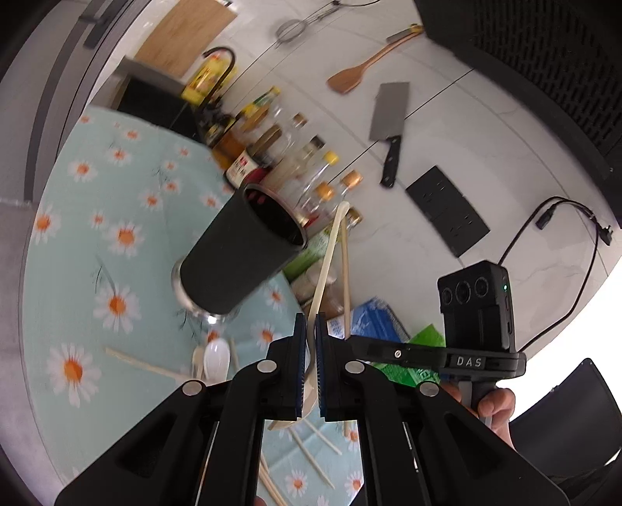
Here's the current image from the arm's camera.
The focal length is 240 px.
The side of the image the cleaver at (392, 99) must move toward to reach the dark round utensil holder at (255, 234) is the left.
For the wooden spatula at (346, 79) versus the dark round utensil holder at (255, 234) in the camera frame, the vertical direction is up.
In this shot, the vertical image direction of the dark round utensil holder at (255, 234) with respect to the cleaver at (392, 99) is down.
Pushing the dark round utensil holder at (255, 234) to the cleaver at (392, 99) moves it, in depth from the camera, farther
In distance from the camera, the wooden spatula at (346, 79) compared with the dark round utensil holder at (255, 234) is farther.
